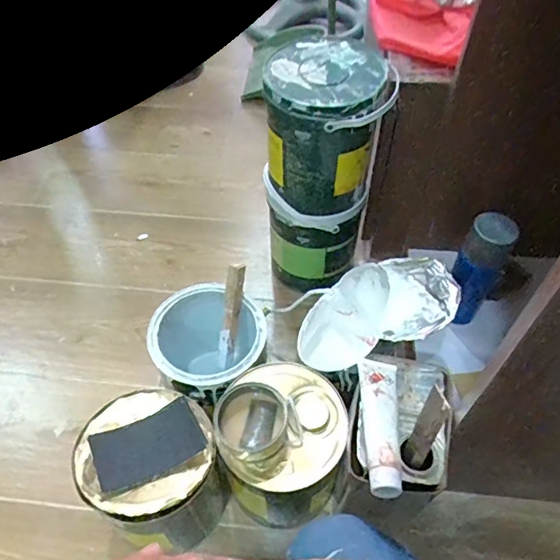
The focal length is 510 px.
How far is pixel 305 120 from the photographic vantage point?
2.196 ft

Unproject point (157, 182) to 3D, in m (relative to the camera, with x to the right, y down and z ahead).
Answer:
(-0.285, -0.227, 1.185)

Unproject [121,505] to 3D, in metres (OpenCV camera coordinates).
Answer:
(-0.169, 0.240, 0.539)

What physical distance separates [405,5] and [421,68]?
149mm

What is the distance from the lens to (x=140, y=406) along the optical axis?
64.3 centimetres

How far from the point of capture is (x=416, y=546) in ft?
2.36

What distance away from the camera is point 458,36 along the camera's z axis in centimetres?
71.7

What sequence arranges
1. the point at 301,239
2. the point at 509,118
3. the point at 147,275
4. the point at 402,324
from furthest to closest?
the point at 147,275 > the point at 301,239 > the point at 402,324 > the point at 509,118

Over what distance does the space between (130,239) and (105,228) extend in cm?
6.9

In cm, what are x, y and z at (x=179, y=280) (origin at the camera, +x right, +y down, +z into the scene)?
(-20.0, 0.1, 101.0)

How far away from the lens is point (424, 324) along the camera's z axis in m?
0.69

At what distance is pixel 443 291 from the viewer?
2.277ft

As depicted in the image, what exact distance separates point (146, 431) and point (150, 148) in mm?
849

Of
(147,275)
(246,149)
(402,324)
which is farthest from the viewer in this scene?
(246,149)

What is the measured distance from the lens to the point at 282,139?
725 millimetres

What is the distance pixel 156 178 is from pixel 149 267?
26.9 centimetres

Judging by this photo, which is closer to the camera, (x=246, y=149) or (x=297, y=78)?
(x=297, y=78)

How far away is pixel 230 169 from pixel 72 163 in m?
0.40

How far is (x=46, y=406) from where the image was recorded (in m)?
0.86

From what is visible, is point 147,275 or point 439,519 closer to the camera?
point 439,519

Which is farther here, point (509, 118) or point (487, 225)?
point (487, 225)

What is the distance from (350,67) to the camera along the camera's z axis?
70.0 centimetres

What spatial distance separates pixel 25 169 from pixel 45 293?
40.6cm
